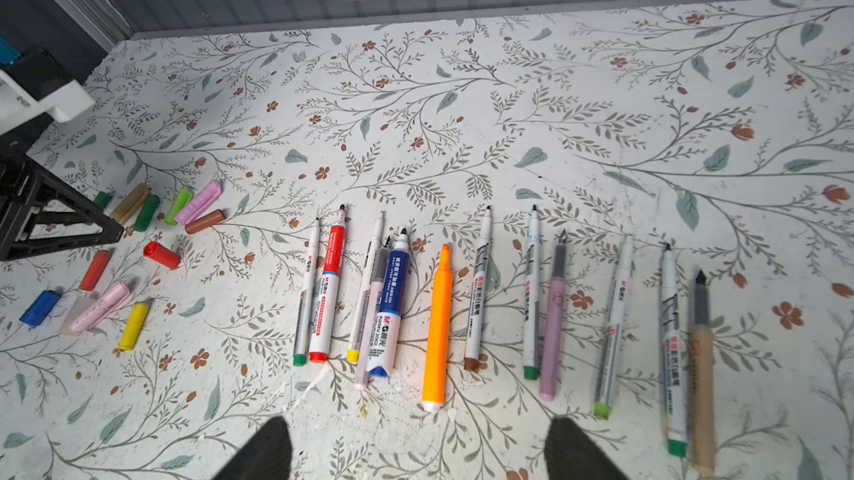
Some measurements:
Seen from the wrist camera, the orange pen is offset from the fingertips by 0.7 inches to the right.
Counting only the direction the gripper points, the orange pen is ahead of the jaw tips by 6.0 inches.
